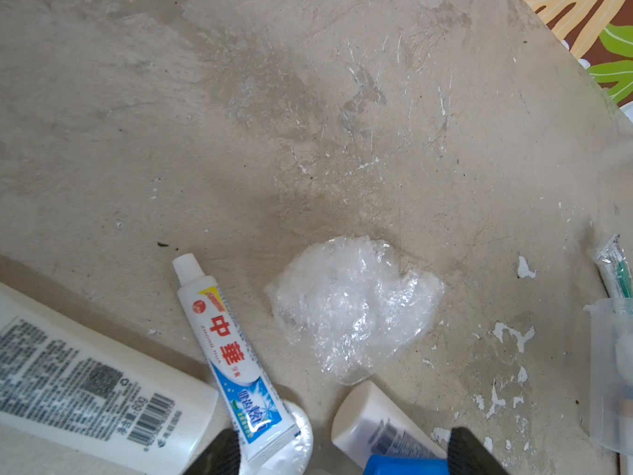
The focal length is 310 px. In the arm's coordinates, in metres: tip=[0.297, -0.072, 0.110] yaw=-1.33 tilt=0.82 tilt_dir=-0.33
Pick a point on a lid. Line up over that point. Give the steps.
Lid: at (188, 270)
Spot straight below the gripper: (272, 400)
Offset right in the picture ~ -0.044 m
Offset up in the picture ~ 0.062 m
Picture right, in the arm's axes = (cos(yaw), sin(yaw)) = (cos(-1.33), sin(-1.33)) = (0.238, -0.971)
Picture up, in the arm's axes = (-sin(yaw), cos(yaw)) = (0.971, 0.238)
Move = offset right * picture right + offset up * picture up = -0.044 * (0.238, -0.971) + 0.062 * (0.971, 0.238) = (0.050, 0.057) m
Goal = tip + move = (0.297, -0.072) + (0.050, 0.057) = (0.347, -0.015) m
Distance to move = sqrt(0.050**2 + 0.057**2) = 0.076 m
Lined up already (within 0.02 m)? 0.076 >= 0.02, so no
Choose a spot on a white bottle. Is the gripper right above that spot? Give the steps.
White bottle: at (3, 361)
Spot straight below the gripper: (272, 400)
Offset right in the picture ~ -0.102 m
Offset up in the picture ~ 0.023 m
Picture right, in the arm's axes = (cos(yaw), sin(yaw)) = (cos(-1.33), sin(-1.33)) = (0.238, -0.971)
Picture up, in the arm's axes = (-sin(yaw), cos(yaw)) = (0.971, 0.238)
Move = offset right * picture right + offset up * picture up = -0.102 * (0.238, -0.971) + 0.023 * (0.971, 0.238) = (-0.002, 0.105) m
Goal = tip + move = (0.297, -0.072) + (-0.002, 0.105) = (0.295, 0.033) m
Distance to move = sqrt((-0.002)**2 + 0.105**2) = 0.105 m
Lined up (within 0.02 m)? 0.105 >= 0.02, so no
